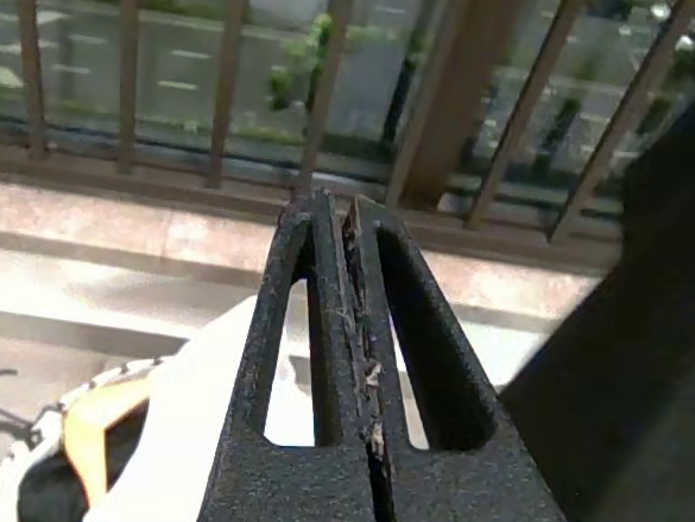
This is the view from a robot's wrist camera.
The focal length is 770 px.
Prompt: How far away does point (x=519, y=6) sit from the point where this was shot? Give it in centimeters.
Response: 87.6 centimeters

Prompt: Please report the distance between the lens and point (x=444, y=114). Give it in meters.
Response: 0.983 meters

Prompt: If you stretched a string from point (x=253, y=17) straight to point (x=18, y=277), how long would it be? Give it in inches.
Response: 21.1 inches

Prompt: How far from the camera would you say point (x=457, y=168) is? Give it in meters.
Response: 1.083 meters

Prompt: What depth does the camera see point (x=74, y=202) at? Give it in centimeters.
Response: 106.1 centimeters

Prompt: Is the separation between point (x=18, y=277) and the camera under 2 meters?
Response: Yes

